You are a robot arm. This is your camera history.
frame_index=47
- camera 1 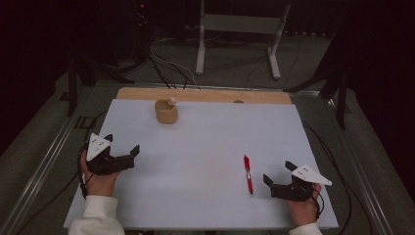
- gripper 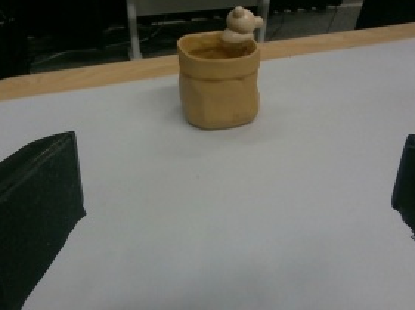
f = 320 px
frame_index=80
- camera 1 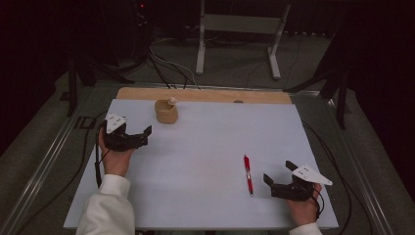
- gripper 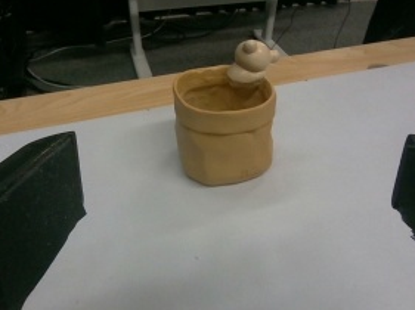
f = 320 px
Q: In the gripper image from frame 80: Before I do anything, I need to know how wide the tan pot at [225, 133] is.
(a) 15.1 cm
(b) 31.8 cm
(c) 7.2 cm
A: (c)
